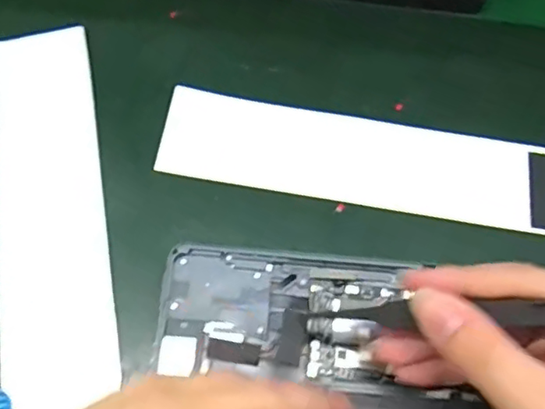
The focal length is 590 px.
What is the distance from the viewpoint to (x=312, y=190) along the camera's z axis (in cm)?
33.8

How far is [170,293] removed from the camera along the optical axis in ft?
0.920

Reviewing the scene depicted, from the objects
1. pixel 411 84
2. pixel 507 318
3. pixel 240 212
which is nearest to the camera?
pixel 507 318

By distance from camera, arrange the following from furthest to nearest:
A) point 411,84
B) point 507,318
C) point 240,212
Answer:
1. point 411,84
2. point 240,212
3. point 507,318

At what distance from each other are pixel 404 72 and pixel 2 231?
254 mm

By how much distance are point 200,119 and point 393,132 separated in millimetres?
116

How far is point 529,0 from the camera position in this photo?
0.426m

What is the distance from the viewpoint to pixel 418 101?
1.199 feet

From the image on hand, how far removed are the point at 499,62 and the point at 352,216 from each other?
144 mm

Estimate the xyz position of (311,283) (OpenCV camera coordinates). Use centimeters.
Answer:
(1.9, 3.9, 28.8)

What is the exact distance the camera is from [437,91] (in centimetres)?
36.6

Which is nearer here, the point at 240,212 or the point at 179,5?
the point at 240,212

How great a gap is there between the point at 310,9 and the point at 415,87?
8.6 cm

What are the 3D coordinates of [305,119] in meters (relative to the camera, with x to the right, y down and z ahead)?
(0.020, -0.052, 0.360)

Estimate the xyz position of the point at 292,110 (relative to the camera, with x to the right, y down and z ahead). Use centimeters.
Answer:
(1.2, -5.8, 36.3)

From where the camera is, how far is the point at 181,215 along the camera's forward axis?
12.90 inches

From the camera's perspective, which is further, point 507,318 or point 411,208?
point 411,208

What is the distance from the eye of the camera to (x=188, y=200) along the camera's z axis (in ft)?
1.088

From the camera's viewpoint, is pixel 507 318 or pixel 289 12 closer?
pixel 507 318

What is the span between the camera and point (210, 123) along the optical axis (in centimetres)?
35.2

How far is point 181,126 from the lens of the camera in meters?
0.349

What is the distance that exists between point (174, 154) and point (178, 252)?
0.249ft

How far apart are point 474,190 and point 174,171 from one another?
6.82 inches
